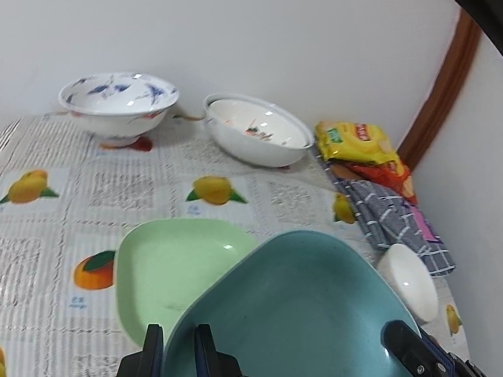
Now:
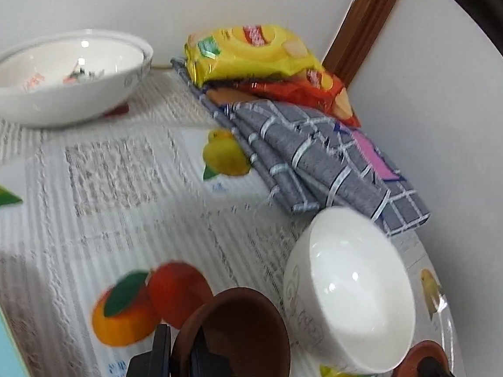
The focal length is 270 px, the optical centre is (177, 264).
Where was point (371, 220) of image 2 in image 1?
[419, 255]
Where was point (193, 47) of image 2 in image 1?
[324, 133]
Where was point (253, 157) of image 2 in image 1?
[357, 214]
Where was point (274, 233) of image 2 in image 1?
[367, 256]
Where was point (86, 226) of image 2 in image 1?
[284, 228]
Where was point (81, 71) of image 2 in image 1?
[255, 128]
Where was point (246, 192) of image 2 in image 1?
[354, 232]
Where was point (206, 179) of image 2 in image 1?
[335, 221]
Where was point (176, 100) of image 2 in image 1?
[313, 167]
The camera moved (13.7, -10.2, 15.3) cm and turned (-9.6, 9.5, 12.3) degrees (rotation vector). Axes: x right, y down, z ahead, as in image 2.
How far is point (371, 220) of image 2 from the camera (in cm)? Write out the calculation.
Match in image 1: (419, 255)
Lens distortion: too large to triangulate
Depth by eye ≈ 17.3 cm
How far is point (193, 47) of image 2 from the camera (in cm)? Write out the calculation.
Match in image 1: (324, 133)
Lens distortion: too large to triangulate
Depth by eye ≈ 27.9 cm
